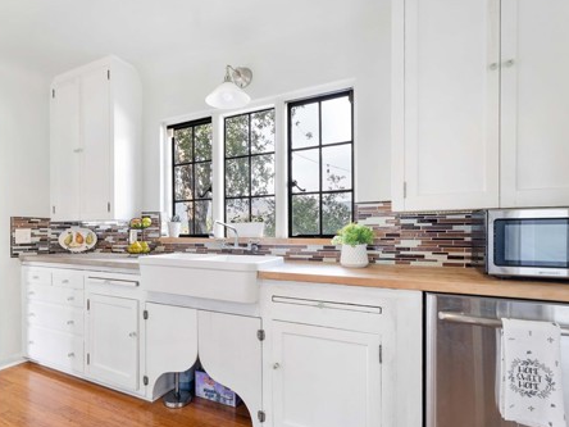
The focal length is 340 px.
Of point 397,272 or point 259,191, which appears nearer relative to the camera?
point 397,272

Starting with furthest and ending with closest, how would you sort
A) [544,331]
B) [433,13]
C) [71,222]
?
[71,222] → [433,13] → [544,331]

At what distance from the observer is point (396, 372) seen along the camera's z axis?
156 cm

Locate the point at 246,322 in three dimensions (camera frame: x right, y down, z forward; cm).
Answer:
(-22, 61, 185)

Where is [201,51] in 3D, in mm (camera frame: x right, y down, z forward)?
(-682, -1292, 2748)

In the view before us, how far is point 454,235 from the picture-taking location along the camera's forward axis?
2074mm

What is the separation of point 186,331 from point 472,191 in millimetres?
1679

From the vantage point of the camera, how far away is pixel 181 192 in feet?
9.89

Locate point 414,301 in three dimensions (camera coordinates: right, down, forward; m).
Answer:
(0.54, 0.38, 1.55)

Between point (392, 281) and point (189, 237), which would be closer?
point (392, 281)

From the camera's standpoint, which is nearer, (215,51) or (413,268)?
(413,268)

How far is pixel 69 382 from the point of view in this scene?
2.32m

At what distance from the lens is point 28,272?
2662 mm

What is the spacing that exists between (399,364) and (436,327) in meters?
0.23

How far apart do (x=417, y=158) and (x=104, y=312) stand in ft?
7.22

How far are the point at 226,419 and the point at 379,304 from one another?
122cm

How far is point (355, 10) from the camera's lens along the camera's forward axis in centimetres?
234

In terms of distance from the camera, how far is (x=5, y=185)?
265cm

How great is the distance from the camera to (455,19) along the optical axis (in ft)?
5.76

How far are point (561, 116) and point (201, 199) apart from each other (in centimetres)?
228

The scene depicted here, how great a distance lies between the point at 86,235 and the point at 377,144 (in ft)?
8.92

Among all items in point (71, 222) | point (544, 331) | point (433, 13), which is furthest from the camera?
point (71, 222)

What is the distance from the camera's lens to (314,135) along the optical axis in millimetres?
2592
